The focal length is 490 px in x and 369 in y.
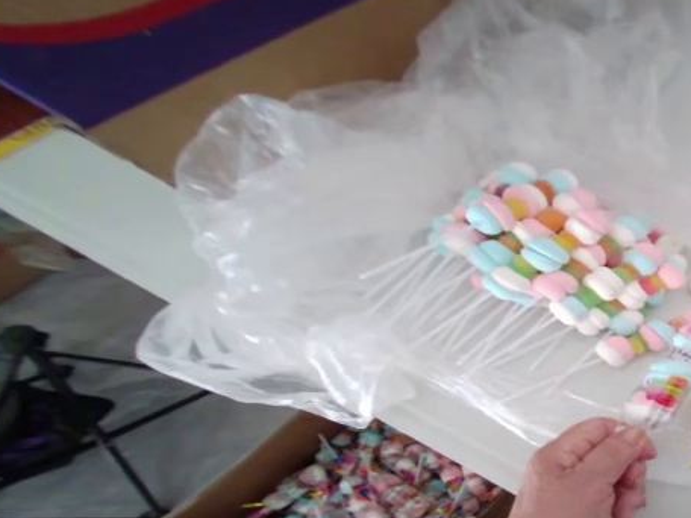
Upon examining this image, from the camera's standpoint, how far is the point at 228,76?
494mm

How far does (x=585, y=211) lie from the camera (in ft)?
1.014

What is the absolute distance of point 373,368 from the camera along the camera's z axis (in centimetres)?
33.7

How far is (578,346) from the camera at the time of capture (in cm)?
34.2

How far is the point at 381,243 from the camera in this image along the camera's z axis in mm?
440

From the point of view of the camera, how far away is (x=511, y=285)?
0.331 metres

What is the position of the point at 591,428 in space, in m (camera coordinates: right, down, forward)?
(0.113, 0.122, 0.248)

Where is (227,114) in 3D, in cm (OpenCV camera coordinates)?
(-5.9, -11.6, 43.2)

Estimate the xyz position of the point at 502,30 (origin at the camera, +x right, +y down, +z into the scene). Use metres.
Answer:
(0.115, -0.246, 0.447)

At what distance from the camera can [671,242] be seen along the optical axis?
34.3 cm

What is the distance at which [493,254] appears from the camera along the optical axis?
1.128 ft

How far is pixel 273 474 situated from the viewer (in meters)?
0.735
